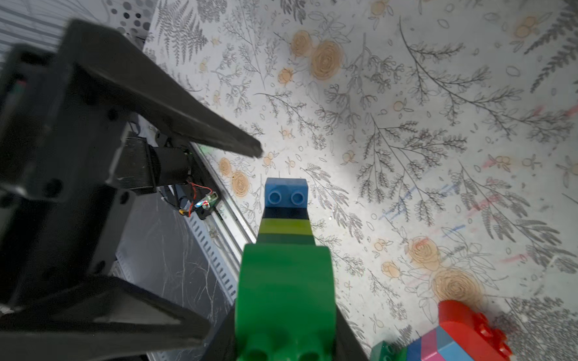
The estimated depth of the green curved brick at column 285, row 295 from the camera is 6.9 cm.
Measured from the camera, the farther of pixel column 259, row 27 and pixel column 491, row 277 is pixel column 259, row 27.
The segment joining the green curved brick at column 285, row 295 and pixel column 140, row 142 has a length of 32.5 cm.
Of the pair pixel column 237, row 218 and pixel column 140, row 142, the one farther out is pixel column 237, row 218.
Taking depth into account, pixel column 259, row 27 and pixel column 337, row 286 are 33.6 cm apart.
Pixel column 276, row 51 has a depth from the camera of 29.1 cm.
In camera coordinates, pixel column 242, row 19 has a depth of 31.4 cm.
